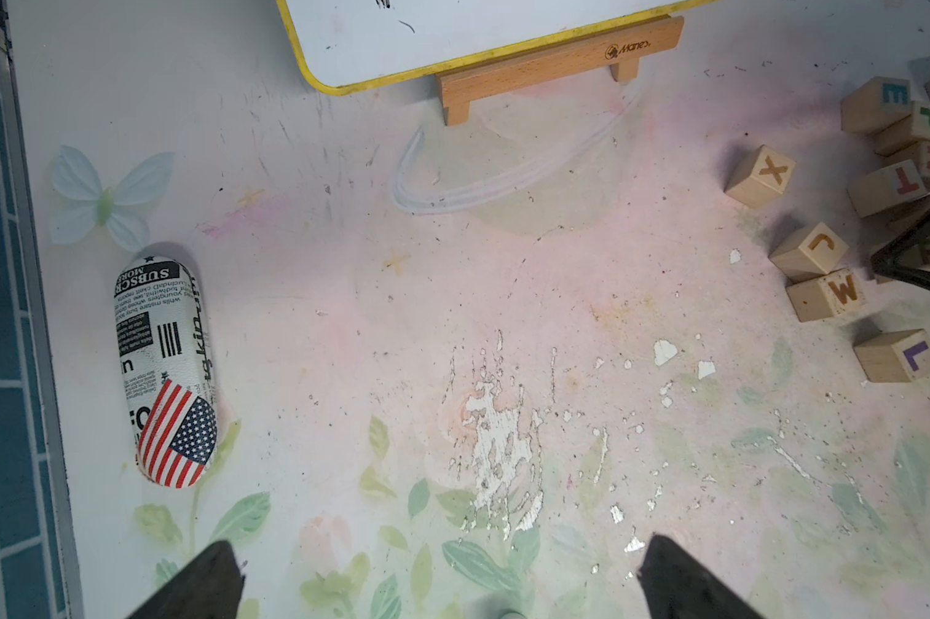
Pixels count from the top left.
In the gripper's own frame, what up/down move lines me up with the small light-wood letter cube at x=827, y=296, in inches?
The gripper should go 1.8 in down.
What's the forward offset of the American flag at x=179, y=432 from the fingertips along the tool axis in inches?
The American flag at x=179, y=432 is 6.4 in ahead.
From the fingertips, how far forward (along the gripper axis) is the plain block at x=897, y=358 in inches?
Looks like 7.7 in.
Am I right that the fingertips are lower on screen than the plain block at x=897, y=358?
Yes.
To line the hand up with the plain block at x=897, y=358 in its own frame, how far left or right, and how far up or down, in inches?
Shift 13.4 in right and 3.2 in down.
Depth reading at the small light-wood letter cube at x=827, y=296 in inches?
12.3 in, roughly.
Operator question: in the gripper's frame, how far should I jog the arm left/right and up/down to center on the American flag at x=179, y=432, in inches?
Move 7.2 in left and 4.6 in down.
